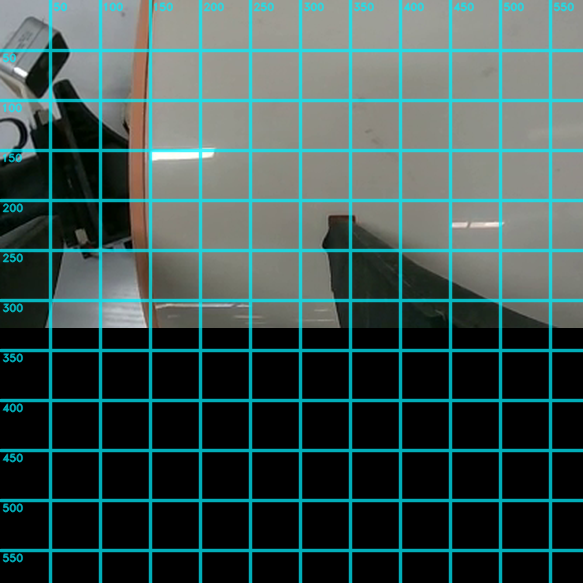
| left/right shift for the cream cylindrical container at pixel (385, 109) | 1.9 in right. |
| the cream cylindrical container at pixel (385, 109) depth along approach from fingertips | 0.7 in. |
